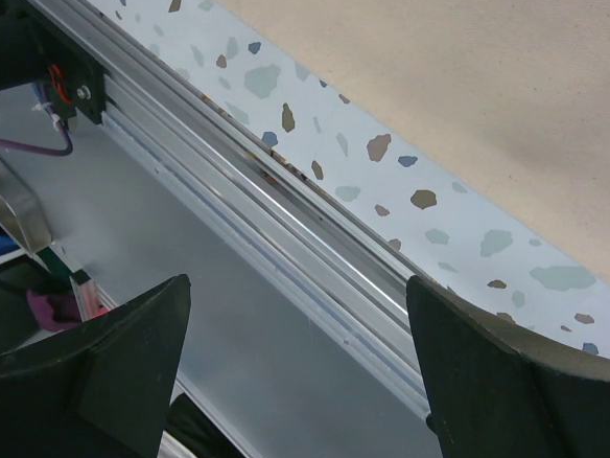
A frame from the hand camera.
The 3D distance between the spot at pixel (237, 314) and the spot at pixel (138, 112) comes to 9.1 inches.
The camera's distance to the spot at pixel (138, 112) comes out to 14.9 inches.
Of the spot at pixel (377, 247) and the spot at pixel (42, 236), the one with the larger depth is the spot at pixel (42, 236).
The spot at pixel (453, 271) sits 9.8 inches from the camera.
Comparing the spot at pixel (117, 220) with the spot at pixel (237, 314), the nearer to the camera is the spot at pixel (237, 314).
In this image, the depth of the spot at pixel (393, 133) is roughly 8.9 inches.
